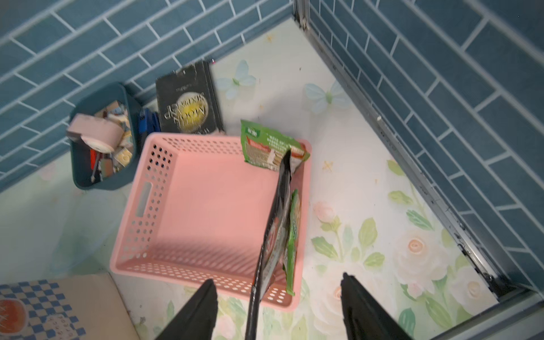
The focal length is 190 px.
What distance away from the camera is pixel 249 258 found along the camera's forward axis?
384 mm

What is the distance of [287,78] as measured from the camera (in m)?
0.482

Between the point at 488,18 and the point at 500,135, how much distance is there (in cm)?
13.1

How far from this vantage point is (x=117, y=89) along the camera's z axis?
1.629ft

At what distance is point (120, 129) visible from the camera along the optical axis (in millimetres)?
470

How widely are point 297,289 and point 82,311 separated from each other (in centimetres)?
37.8

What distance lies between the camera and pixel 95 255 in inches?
17.65

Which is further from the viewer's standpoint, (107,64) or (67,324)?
(107,64)

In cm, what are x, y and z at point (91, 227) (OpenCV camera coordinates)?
(-45.3, 11.7, 47.0)

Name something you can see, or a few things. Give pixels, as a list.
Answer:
- dark packet (276,223)

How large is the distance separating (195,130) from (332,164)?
12.96 inches

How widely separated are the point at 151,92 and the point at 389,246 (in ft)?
2.277

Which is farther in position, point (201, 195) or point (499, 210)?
point (201, 195)

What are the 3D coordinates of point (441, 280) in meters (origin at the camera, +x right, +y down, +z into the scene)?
(0.283, 0.165, 0.322)

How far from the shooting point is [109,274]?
42.0cm

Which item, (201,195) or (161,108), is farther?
(161,108)

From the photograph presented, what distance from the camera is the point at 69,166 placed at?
53.4 centimetres

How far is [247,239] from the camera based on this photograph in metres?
0.394
